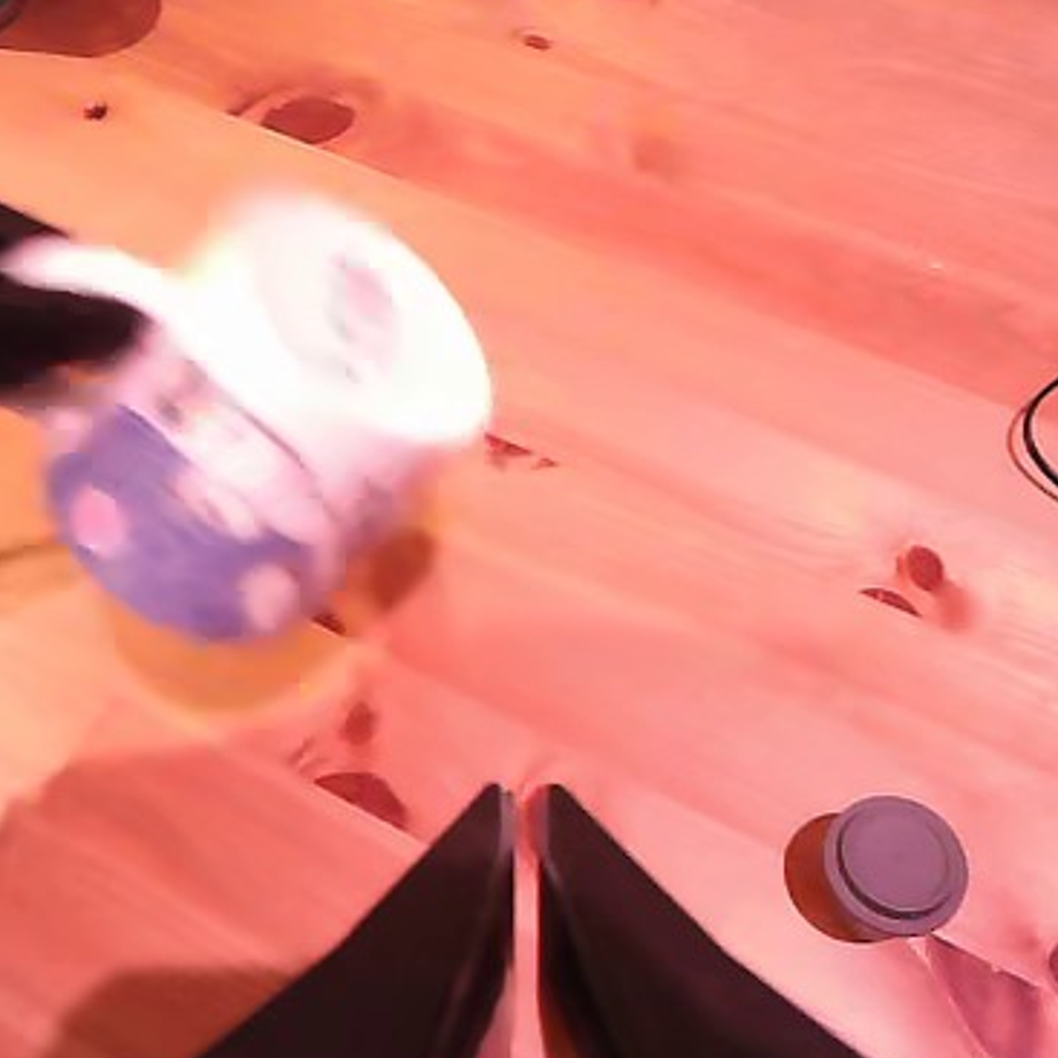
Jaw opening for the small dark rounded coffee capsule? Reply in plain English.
Probably around 3.5 centimeters.
